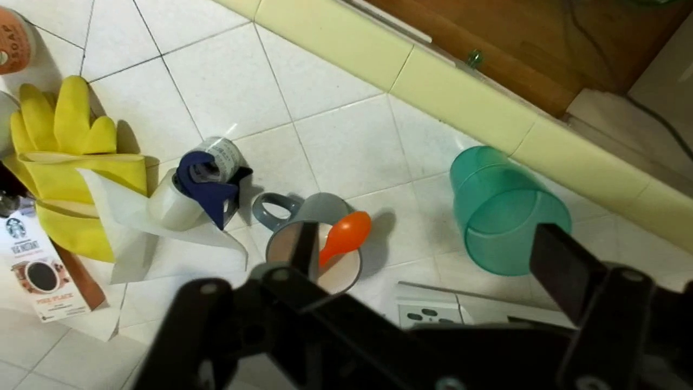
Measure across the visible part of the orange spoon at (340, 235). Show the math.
Actual size ≈ 3.1 cm
Endpoints: (335, 224), (349, 251)
Size in pixels = √((349 − 335)² + (251 − 224)²) = 30 px
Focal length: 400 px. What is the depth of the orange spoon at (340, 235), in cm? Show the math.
Depth = focal length × actual size / size in pixels = 400 × 3.1 / 30 = 41.3 cm
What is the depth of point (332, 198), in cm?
46.5
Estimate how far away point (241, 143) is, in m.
0.459
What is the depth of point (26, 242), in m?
0.517
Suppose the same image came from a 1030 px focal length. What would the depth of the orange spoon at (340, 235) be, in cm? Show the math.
Depth = focal length × actual size / size in pixels = 1030 × 3.1 / 30 = 106.4 cm
